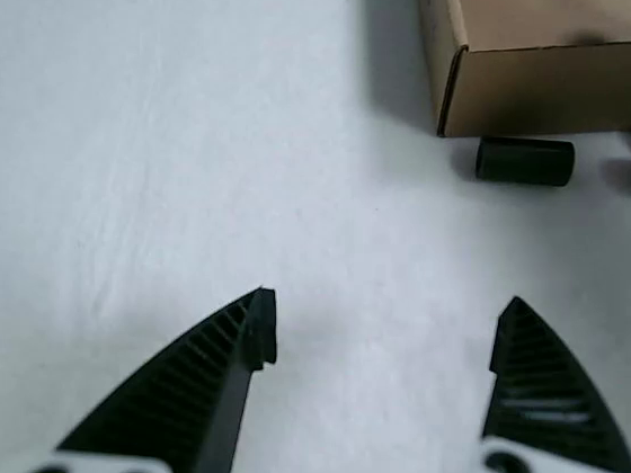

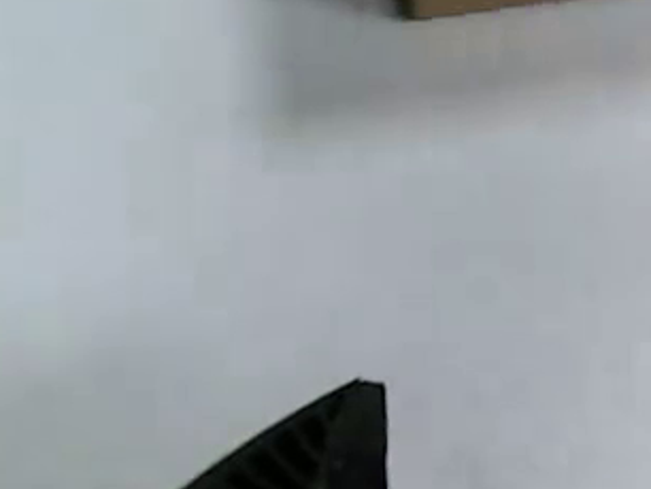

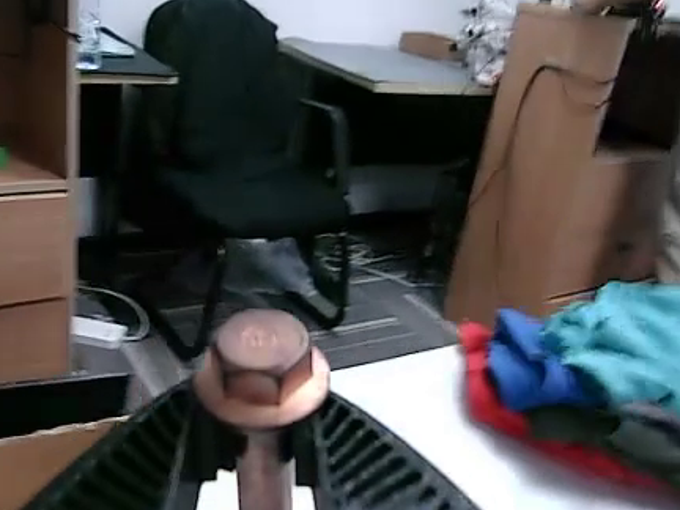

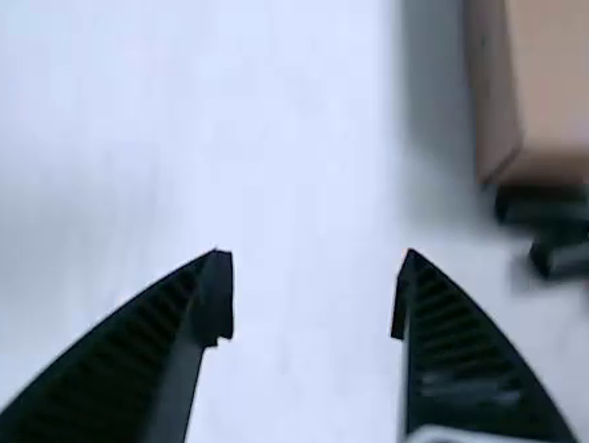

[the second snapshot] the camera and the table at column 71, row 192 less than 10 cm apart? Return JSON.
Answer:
{"result": false}
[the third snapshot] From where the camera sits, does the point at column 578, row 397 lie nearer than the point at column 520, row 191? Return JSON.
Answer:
{"result": true}
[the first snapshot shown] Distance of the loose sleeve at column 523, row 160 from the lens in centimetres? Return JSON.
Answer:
{"result_cm": 20.6}
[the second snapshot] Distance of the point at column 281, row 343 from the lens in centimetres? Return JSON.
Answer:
{"result_cm": 19.7}
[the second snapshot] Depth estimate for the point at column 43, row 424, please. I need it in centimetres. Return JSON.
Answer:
{"result_cm": 19.9}
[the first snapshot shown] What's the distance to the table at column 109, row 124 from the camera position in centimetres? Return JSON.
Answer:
{"result_cm": 25.1}
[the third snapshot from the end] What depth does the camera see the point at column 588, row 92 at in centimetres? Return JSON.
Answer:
{"result_cm": 20.3}
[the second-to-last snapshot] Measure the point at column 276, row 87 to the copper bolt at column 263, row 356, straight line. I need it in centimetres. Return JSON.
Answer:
{"result_cm": 281.8}
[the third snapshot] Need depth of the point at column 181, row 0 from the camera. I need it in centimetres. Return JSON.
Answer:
{"result_cm": 264.7}
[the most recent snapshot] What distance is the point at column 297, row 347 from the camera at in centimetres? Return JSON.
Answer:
{"result_cm": 24.7}
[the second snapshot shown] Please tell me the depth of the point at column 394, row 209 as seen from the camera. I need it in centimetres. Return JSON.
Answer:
{"result_cm": 20.2}
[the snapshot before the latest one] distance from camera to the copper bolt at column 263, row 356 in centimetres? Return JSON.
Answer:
{"result_cm": 11.9}
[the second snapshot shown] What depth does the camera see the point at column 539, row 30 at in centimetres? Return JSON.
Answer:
{"result_cm": 20.9}
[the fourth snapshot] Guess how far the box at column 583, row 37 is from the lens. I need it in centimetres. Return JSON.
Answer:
{"result_cm": 30.3}
